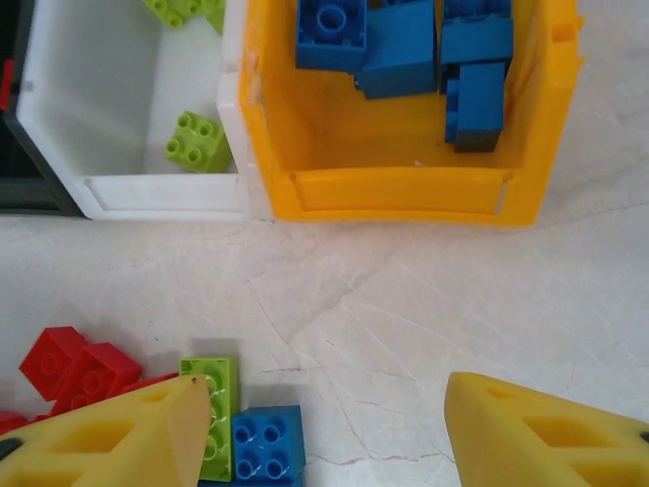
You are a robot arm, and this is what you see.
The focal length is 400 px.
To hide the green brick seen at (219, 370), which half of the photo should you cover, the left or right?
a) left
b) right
a)
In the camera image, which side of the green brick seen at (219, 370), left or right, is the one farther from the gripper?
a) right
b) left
b)
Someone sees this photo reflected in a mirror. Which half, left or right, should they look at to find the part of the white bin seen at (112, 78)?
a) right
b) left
a)
